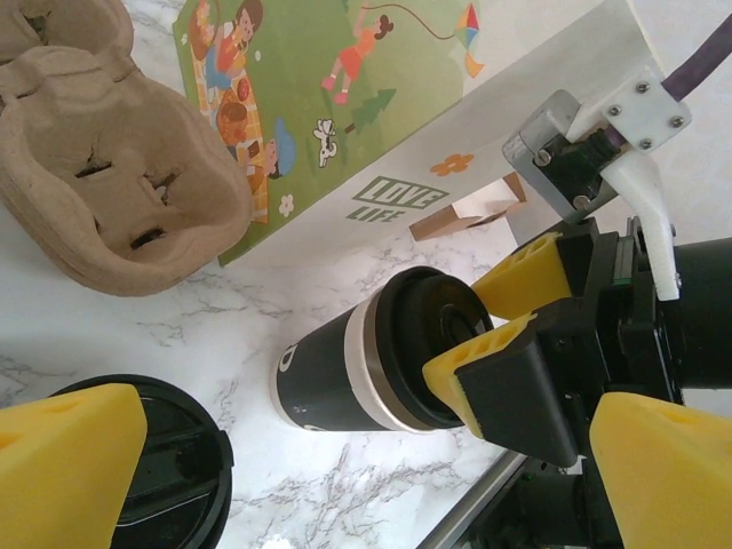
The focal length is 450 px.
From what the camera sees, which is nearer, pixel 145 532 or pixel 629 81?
pixel 629 81

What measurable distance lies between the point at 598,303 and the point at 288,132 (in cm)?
19.4

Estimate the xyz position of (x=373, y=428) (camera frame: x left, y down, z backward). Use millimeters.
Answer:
(-5, 89, -254)

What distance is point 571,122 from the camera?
14.7 cm

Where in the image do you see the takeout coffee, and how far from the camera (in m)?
(327, 382), 0.254 m

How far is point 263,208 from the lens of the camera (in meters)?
0.282

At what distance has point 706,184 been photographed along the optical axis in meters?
0.578

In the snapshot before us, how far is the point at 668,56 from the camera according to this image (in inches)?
22.99

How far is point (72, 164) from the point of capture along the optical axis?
0.762ft

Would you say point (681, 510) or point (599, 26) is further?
point (599, 26)

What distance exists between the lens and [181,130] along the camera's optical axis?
25.3cm

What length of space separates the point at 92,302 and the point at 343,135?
0.169 m

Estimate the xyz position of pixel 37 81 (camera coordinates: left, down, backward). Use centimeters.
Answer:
(15.1, -8.8, -20.4)

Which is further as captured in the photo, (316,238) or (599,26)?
(316,238)

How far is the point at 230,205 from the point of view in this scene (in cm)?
25.8

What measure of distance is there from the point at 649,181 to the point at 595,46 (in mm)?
65

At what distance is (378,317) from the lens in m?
0.228

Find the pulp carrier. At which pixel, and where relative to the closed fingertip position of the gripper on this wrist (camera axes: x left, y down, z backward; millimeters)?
[116,172], offset (143, -87, -158)

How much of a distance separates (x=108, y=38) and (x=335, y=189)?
15.0 centimetres
